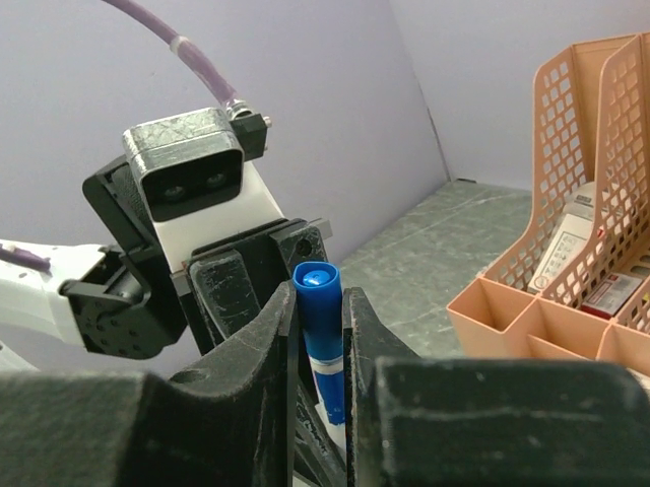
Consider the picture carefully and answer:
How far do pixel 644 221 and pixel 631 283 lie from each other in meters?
0.106

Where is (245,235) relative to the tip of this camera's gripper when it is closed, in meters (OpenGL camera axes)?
(-0.038, 0.022, -0.061)

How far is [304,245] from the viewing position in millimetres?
202

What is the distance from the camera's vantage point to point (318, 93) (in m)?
0.810

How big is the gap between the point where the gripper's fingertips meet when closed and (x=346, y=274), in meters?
0.695

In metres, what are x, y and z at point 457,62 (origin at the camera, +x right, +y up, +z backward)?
(0.242, 0.330, -0.789)

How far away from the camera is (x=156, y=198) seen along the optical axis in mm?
180

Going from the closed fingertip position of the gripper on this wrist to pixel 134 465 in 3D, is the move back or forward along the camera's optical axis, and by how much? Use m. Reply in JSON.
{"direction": "back", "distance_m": 0.114}

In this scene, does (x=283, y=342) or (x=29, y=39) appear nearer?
(x=283, y=342)

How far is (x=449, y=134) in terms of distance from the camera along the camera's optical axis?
0.926m

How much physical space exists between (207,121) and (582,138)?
57.5 cm

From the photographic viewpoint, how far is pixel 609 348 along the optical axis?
16.04 inches

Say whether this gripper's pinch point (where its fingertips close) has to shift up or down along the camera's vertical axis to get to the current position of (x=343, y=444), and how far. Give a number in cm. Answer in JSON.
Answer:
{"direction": "down", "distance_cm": 5.9}

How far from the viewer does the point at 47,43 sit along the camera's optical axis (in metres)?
0.605

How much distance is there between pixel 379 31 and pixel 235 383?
0.888m

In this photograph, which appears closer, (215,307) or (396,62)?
(215,307)

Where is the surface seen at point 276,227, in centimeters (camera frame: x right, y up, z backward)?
(-2.2, 0.7, -20.8)

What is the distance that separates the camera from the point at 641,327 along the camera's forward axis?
0.441m

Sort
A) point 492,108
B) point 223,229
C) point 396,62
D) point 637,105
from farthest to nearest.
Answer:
point 396,62 → point 492,108 → point 637,105 → point 223,229

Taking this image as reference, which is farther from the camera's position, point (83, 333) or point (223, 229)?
point (83, 333)

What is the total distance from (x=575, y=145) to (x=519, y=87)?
0.587 feet

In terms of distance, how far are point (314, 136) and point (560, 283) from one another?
0.506m

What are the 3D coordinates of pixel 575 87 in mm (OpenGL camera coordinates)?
(322, 201, -550)

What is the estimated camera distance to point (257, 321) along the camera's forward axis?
0.109 metres

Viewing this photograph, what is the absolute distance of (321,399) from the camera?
0.169 metres

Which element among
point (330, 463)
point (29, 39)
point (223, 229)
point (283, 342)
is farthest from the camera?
point (29, 39)

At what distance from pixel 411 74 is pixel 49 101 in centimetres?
64.3
